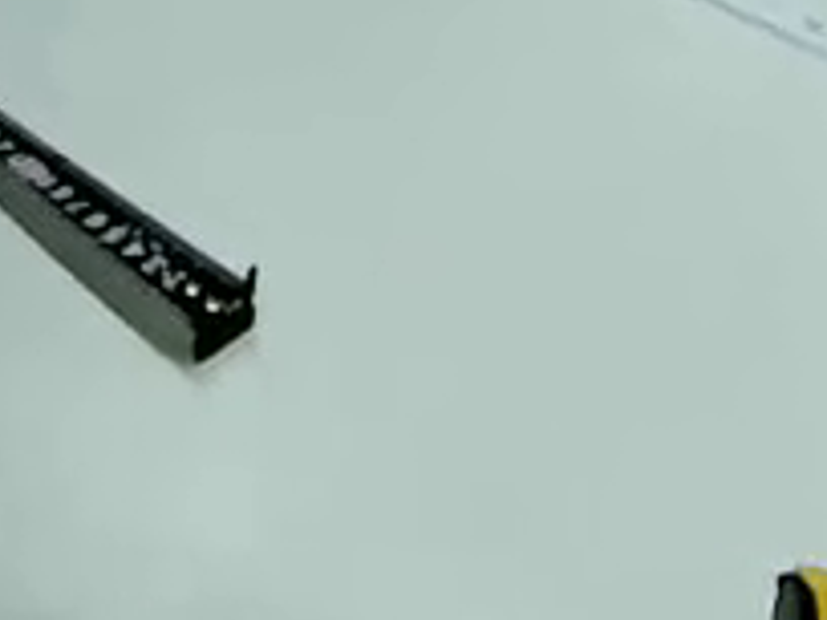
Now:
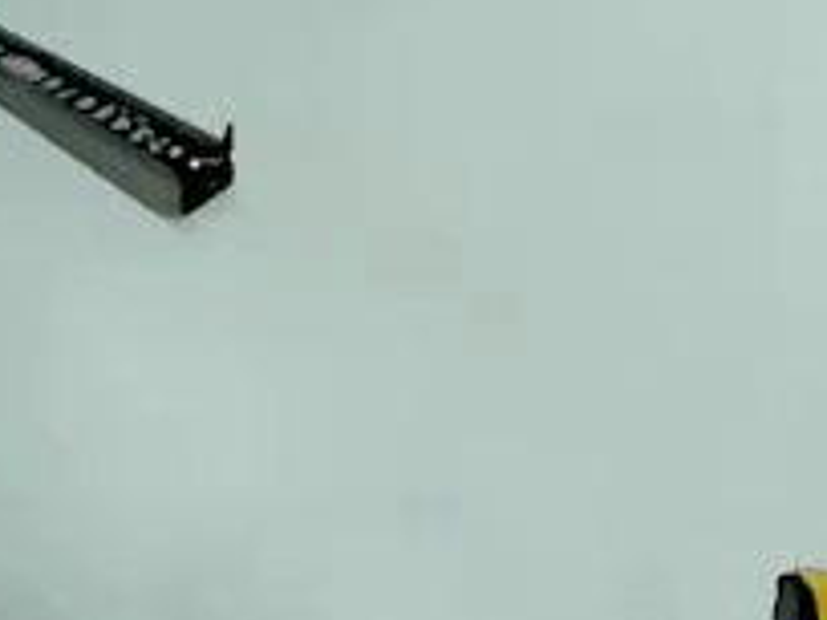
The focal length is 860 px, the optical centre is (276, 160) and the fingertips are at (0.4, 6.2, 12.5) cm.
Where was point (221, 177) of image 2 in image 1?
[240, 322]
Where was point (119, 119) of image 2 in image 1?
[131, 244]
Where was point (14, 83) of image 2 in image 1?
[20, 186]
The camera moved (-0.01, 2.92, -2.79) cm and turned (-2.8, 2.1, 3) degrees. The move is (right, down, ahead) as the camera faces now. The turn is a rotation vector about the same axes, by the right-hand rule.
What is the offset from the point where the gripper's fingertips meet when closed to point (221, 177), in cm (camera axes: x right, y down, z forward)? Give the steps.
Same point in image 1: (240, 322)
Lens distortion: small
Corrected for the turn = (240, 322) rotated by (2.8, -2.1, -3) degrees = (216, 282)
Disparity in y = 282 − 177 = 105 px
Pixels from centre = 282 − 160 = 122 px
Depth = (focal length × move down − pixels from centre × move ahead) / disparity = (860 × 2.92 − 122 × (-2.79)) / 105 = (2511.2 − (-340.38)) / 105 = 2851.58 / 105 = 27.2 cm
Right of the camera = (x − centre x) × depth / focal length = (221 − 276) × 27.2 / 860 = -1.7 cm
Down from the camera = (y − centre y) × depth / focal length = (177 − 160) × 27.2 / 860 = 0.5 cm
From the fingertips = (right, down, depth) − fingertips = (-1.7, 0.5, 27.2) − (0.4, 6.2, 12.5) = (-2.1, -5.7, 14.7) cm
Would the fingertips close on that exact spot? no
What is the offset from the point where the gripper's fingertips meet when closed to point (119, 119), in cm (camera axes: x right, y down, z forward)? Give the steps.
Same point in image 1: (131, 244)
Lens distortion: small
Corrected for the turn = (131, 244) rotated by (2.8, -2.1, -3) degrees = (103, 210)
Disparity in y = 210 − 119 = 91 px
Pixels from centre = 210 − 160 = 50 px
Depth = (focal length × move down − pixels from centre × move ahead) / disparity = (860 × 2.92 − 50 × (-2.79)) / 91 = (2511.2 − (-139.5)) / 91 = 2650.7 / 91 = 29.1 cm
Right of the camera = (x − centre x) × depth / focal length = (119 − 276) × 29.1 / 860 = -5.3 cm
Down from the camera = (y − centre y) × depth / focal length = (119 − 160) × 29.1 / 860 = -1.4 cm
From the fingertips = (right, down, depth) − fingertips = (-5.3, -1.4, 29.1) − (0.4, 6.2, 12.5) = (-5.7, -7.6, 16.6) cm
Would the fingertips close on that exact spot? no
